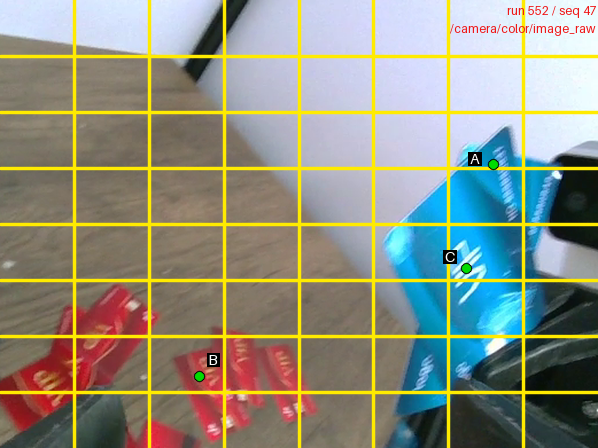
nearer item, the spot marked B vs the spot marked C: the spot marked C
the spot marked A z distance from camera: 132 millimetres
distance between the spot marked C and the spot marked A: 32 millimetres
